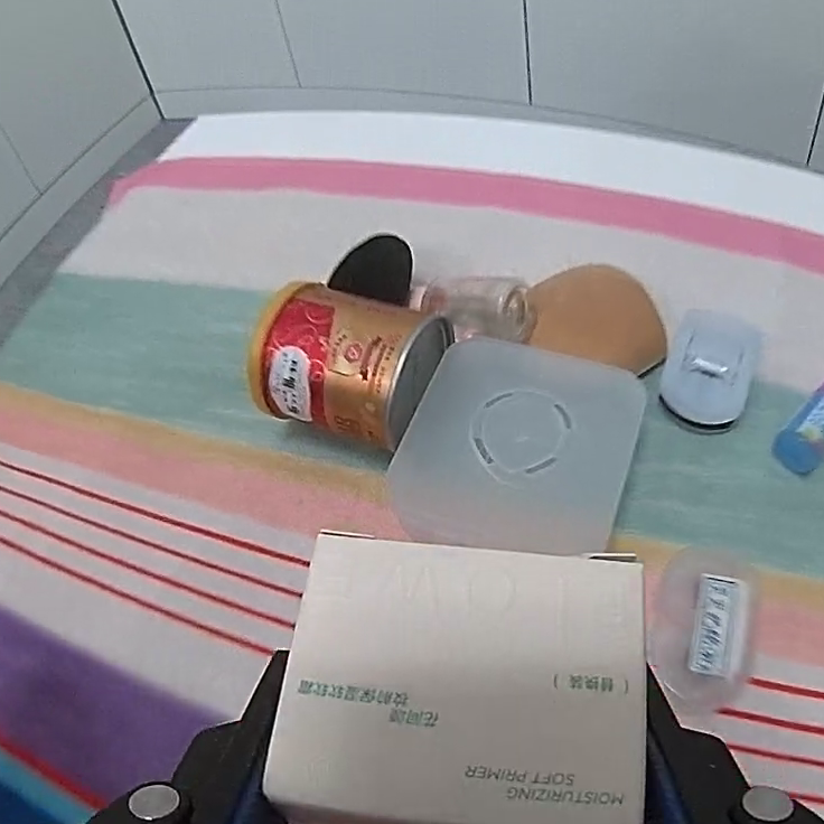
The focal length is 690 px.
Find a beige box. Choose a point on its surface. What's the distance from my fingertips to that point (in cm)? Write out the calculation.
Where the fingertips would meet: at (456, 680), depth ≈ 12.9 cm
Beige box: at (464, 699), depth ≈ 9.1 cm
Forward = object depth − fingertip depth = 9.1 − 12.9 = -3.8 cm
Right of the fingertips ≈ 0.1 cm
Down from the fingertips ≈ -0.8 cm
Distance = √(forward² + right² + down²) = √((-3.8)² + 0.1² + (-0.8)²) = 3.9 cm
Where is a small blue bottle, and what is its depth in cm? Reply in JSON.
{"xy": [813, 431], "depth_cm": 23.8}
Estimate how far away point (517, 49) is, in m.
0.94
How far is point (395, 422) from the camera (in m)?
0.24
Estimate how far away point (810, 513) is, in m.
0.24
